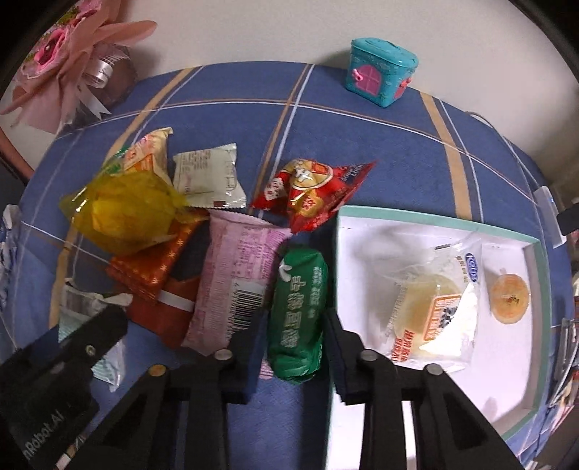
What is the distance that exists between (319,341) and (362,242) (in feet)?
0.28

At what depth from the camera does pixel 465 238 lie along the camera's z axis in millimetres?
169

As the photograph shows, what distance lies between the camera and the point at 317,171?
0.13 meters

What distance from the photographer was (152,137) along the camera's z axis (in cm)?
16.5

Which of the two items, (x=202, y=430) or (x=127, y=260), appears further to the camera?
(x=127, y=260)

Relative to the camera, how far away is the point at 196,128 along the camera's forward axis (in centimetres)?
20.8

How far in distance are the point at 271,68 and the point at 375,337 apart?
0.38 m

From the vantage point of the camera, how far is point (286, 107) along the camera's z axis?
21.8 centimetres

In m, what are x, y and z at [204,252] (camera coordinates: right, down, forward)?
(-0.070, -0.001, 0.165)

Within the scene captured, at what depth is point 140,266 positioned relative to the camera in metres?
0.13

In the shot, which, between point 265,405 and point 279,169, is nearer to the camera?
point 265,405

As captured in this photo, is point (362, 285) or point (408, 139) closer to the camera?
point (362, 285)

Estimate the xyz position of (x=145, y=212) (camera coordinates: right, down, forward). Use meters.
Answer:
(-0.088, -0.025, 0.109)

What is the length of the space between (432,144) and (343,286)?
0.22 metres

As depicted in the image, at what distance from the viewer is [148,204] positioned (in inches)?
4.34

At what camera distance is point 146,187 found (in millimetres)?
108

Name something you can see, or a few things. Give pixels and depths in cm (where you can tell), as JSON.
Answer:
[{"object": "pink packet", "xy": [235, 278], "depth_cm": 12.7}, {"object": "red packet", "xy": [311, 195], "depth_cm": 13.2}, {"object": "clear-wrapped pastry", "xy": [431, 307]}, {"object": "teal toy house", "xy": [380, 72], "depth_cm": 18.7}, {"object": "green packet", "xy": [300, 311], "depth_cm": 11.5}, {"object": "pink flower bouquet", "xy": [65, 62]}]

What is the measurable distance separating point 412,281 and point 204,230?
0.522 feet
